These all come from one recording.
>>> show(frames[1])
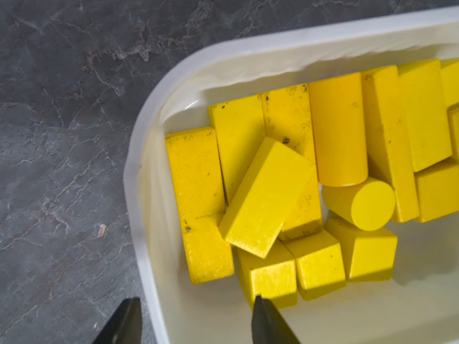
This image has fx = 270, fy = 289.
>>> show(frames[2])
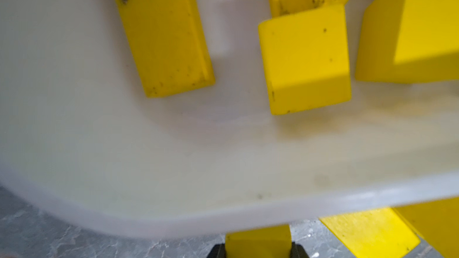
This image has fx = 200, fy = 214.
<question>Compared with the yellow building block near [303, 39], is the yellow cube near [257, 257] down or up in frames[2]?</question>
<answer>down</answer>
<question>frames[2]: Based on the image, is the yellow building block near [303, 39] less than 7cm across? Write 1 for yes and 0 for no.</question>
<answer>1</answer>
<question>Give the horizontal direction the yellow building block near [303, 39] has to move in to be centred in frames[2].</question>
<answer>left</answer>
